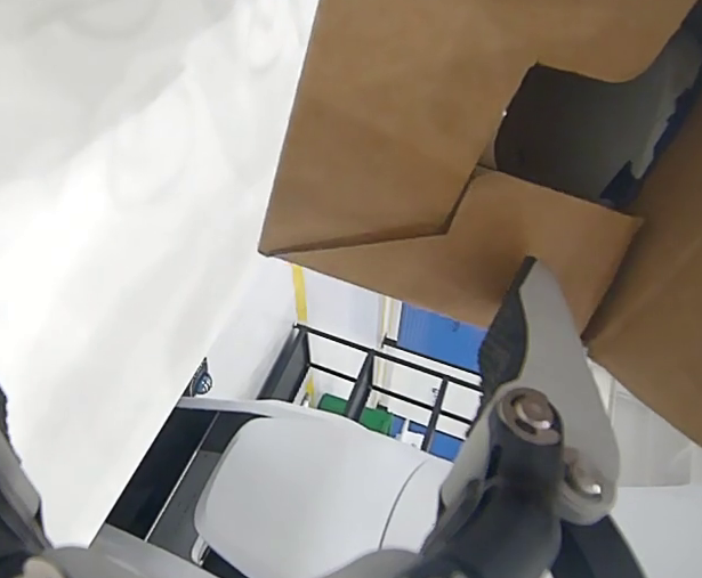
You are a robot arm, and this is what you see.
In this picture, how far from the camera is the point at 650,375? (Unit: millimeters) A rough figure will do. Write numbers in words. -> one hundred twenty-four millimetres
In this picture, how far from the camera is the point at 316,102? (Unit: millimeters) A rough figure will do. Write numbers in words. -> one hundred ten millimetres
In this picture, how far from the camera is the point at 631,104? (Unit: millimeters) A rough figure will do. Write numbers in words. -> one hundred twenty millimetres
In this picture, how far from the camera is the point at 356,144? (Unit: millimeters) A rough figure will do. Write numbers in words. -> one hundred fifteen millimetres
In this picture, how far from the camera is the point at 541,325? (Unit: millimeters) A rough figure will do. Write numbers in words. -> one hundred thirteen millimetres
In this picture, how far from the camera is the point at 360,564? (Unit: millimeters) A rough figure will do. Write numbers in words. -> sixty-five millimetres
